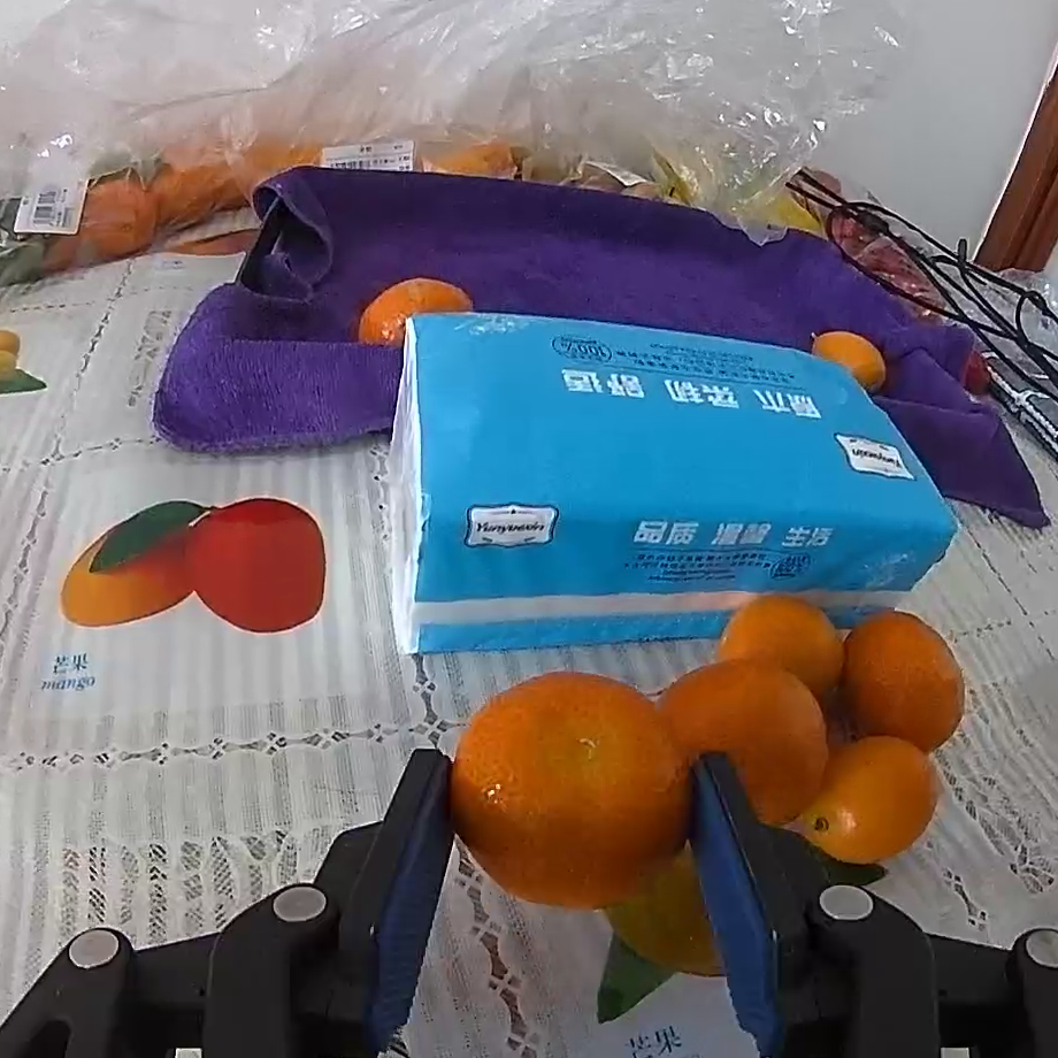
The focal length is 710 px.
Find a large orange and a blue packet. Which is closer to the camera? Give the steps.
Large orange: pixel (572, 784), depth ≈ 10.3 cm
Blue packet: pixel (584, 478), depth ≈ 15.5 cm
Depths: 10.3 < 15.5
Closer to the camera: large orange
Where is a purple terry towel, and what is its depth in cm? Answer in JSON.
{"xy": [266, 369], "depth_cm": 20.0}
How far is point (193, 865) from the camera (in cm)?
13.2
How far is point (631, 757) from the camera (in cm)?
10.6
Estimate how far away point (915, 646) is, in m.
0.174
